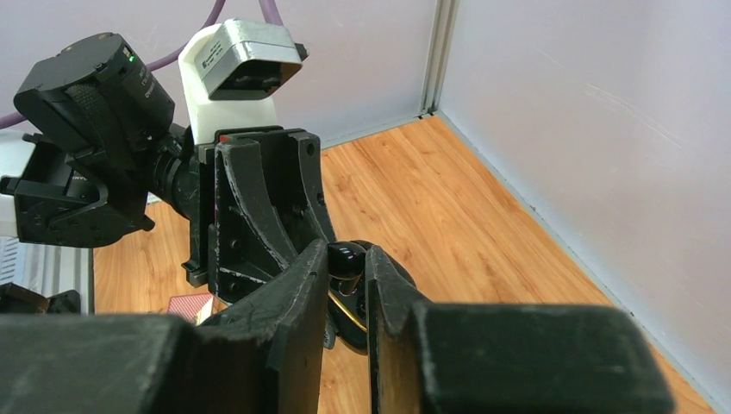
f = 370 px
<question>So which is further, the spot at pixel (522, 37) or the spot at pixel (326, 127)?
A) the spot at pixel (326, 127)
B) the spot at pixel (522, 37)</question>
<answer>A) the spot at pixel (326, 127)</answer>
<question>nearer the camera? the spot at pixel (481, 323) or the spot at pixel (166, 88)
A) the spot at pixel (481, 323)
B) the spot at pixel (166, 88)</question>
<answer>A) the spot at pixel (481, 323)</answer>
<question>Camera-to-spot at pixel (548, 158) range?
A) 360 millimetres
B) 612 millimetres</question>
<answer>B) 612 millimetres</answer>
